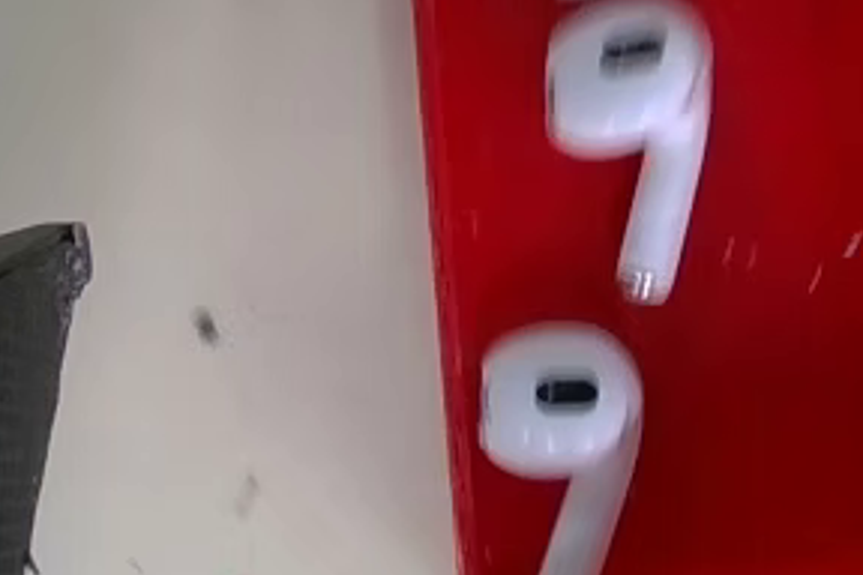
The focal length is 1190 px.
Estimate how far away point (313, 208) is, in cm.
15.8
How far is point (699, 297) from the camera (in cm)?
15.2
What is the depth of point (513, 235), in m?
0.153
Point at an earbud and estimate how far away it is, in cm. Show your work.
Pixel: (561, 384)
Edges: (499, 465), (631, 471)
Apparent span = √((631 − 499)² + (471 − 465)²) = 132 px
Actual span ≈ 1.6 cm
Distance = focal length × actual span / apparent span = 1190 × 1.6 / 132 = 14.4 cm
